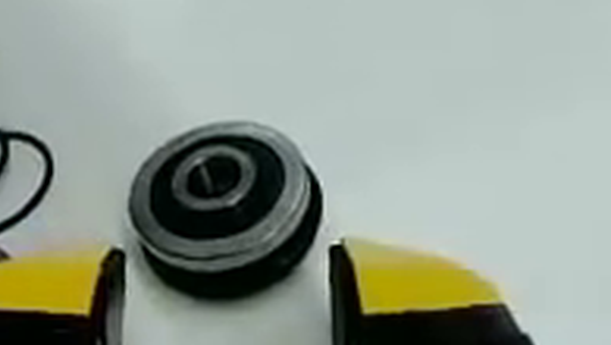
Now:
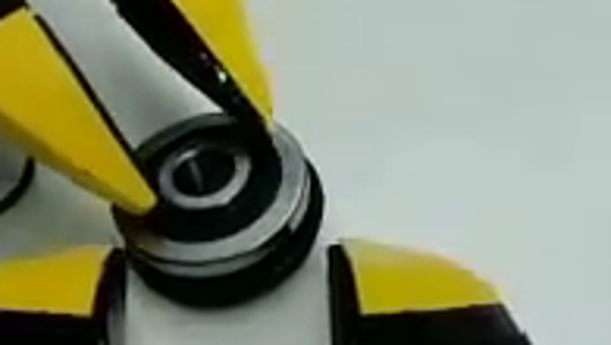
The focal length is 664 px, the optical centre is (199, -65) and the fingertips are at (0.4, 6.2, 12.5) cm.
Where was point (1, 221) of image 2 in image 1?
[23, 225]
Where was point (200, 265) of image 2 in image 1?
[207, 261]
